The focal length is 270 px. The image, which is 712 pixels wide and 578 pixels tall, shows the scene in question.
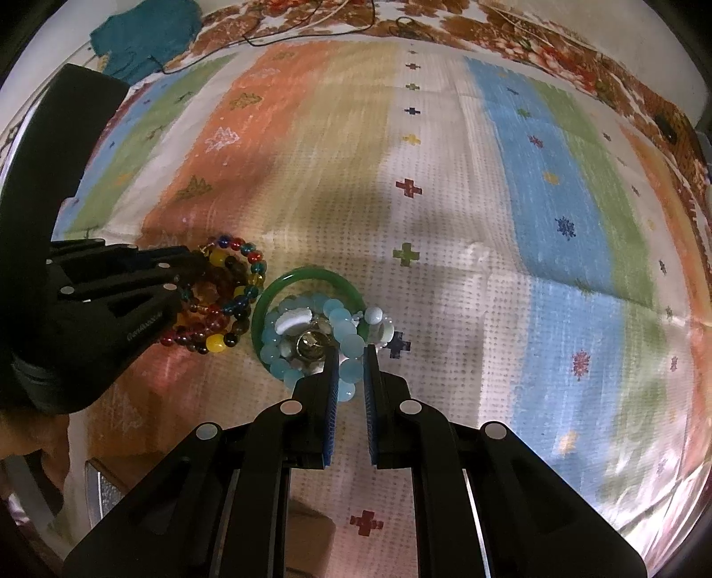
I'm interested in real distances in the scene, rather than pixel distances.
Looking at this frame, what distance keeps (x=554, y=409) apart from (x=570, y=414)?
0.059 ft

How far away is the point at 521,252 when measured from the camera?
168 millimetres

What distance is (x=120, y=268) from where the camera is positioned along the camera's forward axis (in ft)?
0.36

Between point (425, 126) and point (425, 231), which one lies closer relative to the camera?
point (425, 231)

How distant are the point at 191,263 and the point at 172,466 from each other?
0.13 metres

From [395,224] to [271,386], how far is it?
128mm

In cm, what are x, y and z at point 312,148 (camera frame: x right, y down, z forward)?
(-3.7, -12.1, 21.0)

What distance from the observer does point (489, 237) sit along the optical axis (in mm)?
169

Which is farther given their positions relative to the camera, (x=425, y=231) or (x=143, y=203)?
(x=143, y=203)

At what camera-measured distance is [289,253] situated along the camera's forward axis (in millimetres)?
177

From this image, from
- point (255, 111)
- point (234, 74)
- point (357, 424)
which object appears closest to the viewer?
point (357, 424)

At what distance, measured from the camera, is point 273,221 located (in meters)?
0.18

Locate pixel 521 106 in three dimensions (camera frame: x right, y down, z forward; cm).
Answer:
(21.0, -23.2, 23.8)

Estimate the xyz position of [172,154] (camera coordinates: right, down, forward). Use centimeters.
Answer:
(-20.2, -15.0, 22.5)

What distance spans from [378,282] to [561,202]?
188mm

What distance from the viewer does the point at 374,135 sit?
0.692 feet

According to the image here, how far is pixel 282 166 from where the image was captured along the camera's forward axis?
0.673ft

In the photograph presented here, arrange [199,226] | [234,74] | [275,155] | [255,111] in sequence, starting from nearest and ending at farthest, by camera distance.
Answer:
1. [199,226]
2. [275,155]
3. [255,111]
4. [234,74]

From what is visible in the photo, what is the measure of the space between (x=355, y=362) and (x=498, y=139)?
244 mm

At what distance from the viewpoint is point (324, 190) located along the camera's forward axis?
0.19 metres

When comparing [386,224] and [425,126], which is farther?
[425,126]

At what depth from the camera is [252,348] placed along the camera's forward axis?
0.16 meters

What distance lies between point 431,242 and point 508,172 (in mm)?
115
